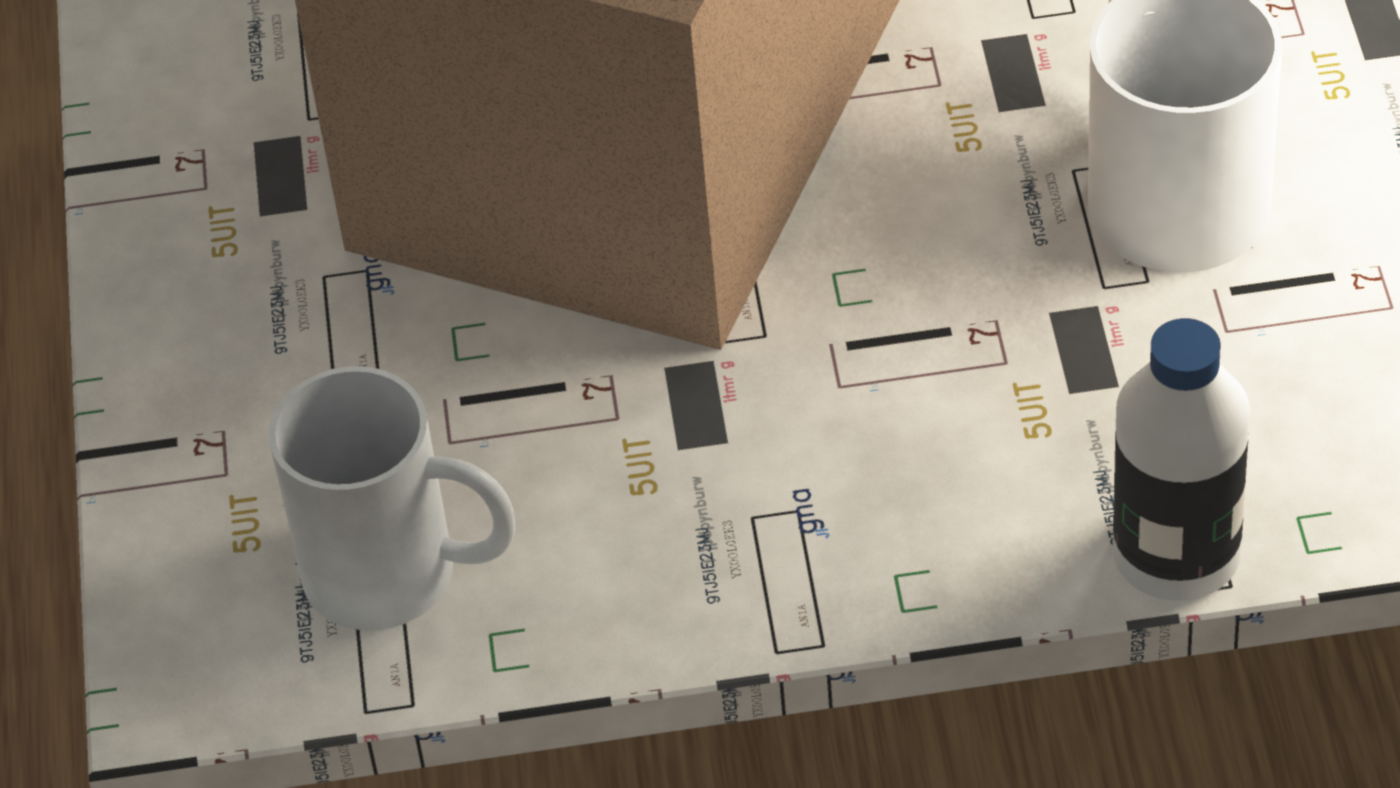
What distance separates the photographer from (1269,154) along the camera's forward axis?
1911 mm

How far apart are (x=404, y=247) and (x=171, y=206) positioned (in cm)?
13.1

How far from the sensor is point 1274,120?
6.231 ft

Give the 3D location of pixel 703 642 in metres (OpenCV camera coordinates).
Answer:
(0.002, 0.112, 1.817)

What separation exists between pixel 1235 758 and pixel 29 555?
909 millimetres

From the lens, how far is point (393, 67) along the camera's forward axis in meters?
1.86

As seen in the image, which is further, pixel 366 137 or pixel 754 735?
pixel 754 735

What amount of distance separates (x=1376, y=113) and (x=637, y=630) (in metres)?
0.47

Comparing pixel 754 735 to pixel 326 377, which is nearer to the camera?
pixel 326 377

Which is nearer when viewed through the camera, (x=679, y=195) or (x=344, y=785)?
(x=679, y=195)

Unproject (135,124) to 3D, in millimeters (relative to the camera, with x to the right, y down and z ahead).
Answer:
(-287, -137, 2048)

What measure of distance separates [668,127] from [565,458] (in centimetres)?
17.5

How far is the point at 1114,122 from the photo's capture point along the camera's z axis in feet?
6.17

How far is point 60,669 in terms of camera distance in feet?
9.67

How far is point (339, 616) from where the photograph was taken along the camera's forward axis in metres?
1.83

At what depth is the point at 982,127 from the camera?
2008 millimetres

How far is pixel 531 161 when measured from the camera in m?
1.87

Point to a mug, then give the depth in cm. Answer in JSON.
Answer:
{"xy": [384, 520], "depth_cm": 177.6}
